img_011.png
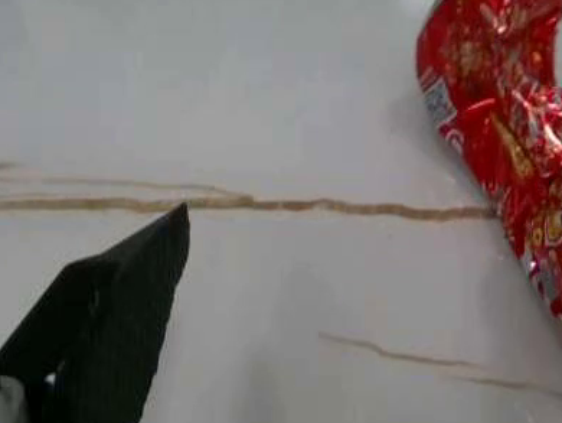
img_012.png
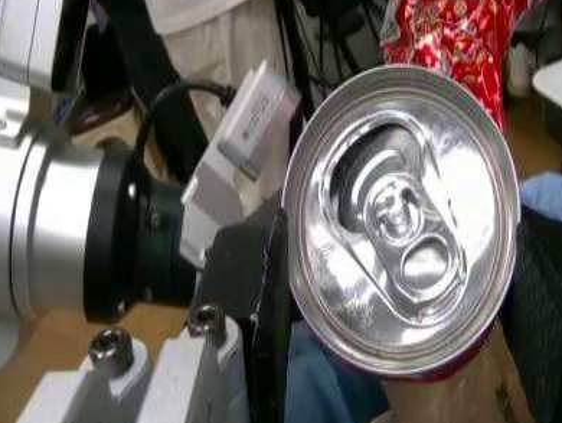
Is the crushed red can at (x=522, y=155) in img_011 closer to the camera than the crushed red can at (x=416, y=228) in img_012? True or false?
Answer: False.
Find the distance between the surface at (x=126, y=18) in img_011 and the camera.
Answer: ~27.2 cm.
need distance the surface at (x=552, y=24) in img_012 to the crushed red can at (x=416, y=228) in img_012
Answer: ~216.1 cm.
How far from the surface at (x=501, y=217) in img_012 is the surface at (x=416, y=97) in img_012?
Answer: ~3.2 cm.
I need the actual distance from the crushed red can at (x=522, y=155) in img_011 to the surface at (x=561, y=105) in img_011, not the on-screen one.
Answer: ~1.8 cm.
